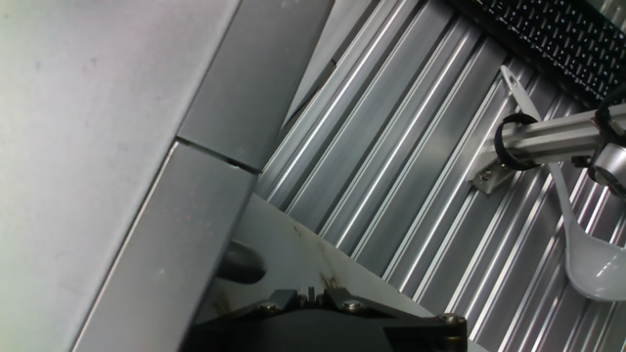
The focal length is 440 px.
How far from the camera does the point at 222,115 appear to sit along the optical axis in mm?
119

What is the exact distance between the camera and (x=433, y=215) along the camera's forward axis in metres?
0.457

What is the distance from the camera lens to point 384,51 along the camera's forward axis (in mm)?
456

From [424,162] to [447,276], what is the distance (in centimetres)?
11.9

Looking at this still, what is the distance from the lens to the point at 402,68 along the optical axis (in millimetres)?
461

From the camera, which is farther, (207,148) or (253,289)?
(253,289)

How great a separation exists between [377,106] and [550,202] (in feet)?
0.783

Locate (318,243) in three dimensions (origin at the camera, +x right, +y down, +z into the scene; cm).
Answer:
(0.2, 6.6, 40.7)

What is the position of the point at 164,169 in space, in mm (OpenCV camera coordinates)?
(-39, -1, 114)

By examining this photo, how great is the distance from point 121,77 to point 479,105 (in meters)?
0.445

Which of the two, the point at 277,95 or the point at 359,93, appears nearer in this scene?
the point at 277,95

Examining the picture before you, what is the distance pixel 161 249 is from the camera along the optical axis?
0.112 meters

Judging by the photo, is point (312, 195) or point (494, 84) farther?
point (494, 84)

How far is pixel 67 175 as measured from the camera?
0.106 metres

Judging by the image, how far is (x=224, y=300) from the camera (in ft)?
1.233

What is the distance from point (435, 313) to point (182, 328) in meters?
0.382

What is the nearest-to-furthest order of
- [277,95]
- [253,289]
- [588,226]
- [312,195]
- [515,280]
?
[277,95], [253,289], [312,195], [515,280], [588,226]

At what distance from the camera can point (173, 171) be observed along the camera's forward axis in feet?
0.375

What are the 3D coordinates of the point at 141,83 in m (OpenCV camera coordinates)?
(-0.044, -0.023, 0.113)

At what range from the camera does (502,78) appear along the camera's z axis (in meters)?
0.503

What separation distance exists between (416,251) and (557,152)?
6.28 inches

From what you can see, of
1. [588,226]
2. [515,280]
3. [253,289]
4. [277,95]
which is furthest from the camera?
[588,226]

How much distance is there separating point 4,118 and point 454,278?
433 mm
